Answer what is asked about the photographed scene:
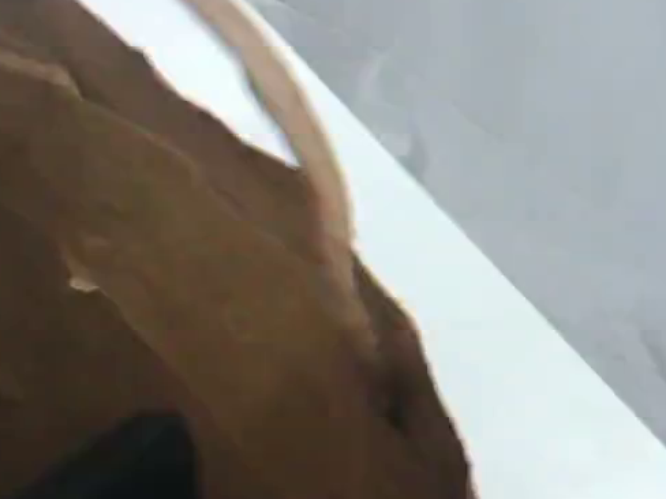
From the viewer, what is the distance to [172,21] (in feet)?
1.812

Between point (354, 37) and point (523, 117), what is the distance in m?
0.233

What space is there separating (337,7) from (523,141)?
27.4cm

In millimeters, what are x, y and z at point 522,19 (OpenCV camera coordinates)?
(196, -241, 1292)

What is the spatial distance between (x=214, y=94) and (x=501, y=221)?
918 mm

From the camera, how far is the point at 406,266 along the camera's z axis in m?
0.470

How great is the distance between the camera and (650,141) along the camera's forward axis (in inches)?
49.27

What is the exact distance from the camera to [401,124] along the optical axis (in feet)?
4.741

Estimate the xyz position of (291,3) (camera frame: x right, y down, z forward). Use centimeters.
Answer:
(-4.8, -29.0, 149.0)

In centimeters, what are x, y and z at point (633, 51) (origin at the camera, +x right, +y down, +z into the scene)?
(30.0, -20.0, 122.6)

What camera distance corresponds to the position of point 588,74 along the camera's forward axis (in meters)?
1.268

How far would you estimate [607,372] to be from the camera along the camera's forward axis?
1.262 metres

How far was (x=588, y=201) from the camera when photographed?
1320 millimetres

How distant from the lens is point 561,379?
438 mm

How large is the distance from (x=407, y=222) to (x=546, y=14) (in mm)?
846

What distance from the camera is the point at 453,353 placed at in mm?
446
